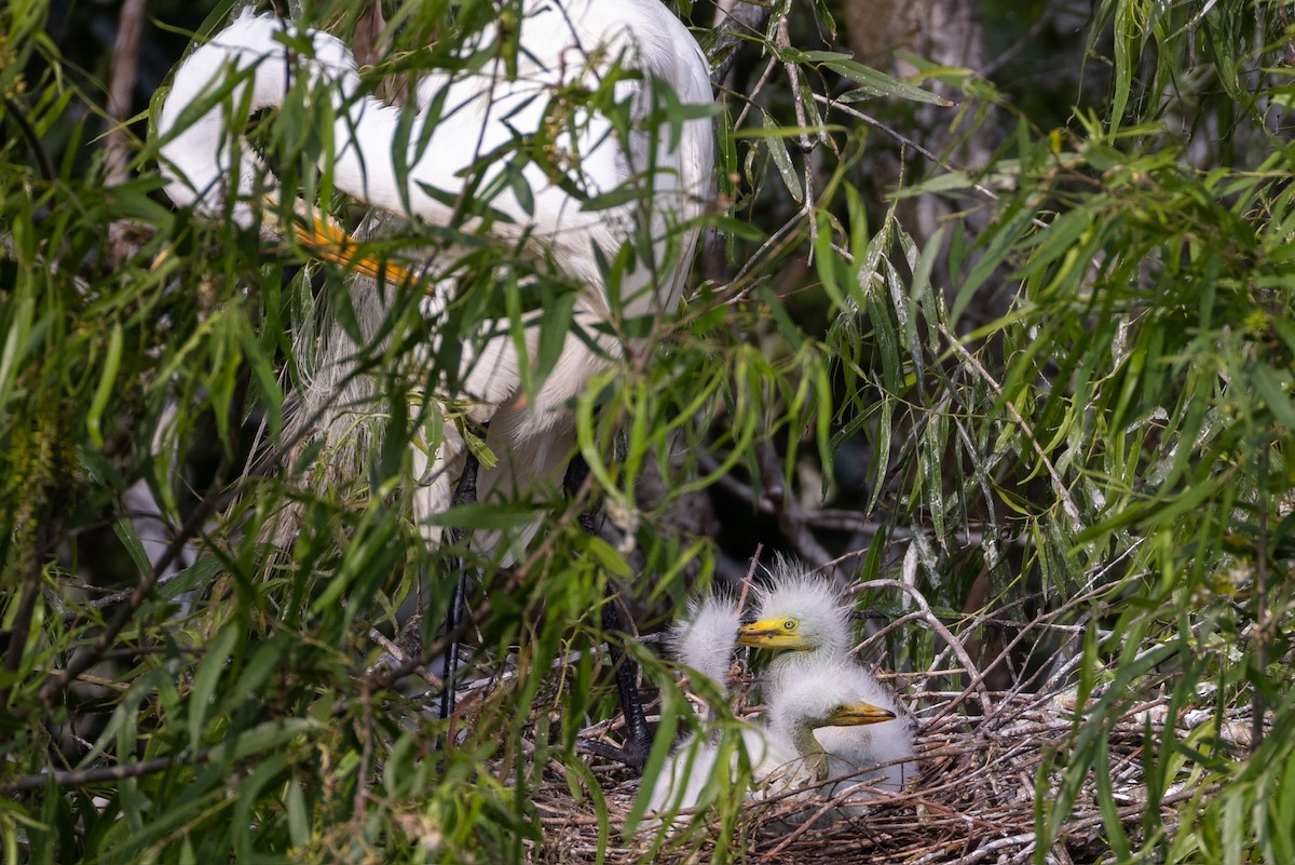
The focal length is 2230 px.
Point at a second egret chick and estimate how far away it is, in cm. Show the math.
Position in the image: (818, 645)
Endpoints: (775, 565), (899, 791)
Apparent size = sqrt((899 - 775)**2 + (791 - 565)**2) = 258 px
Actual size ~ 19.1 cm
Depth = focal length * actual size / apparent size = 2230 * 19.1 / 258 = 165.1 cm
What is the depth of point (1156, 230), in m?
1.078
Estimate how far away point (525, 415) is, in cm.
173.6
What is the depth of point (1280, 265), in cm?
110.8
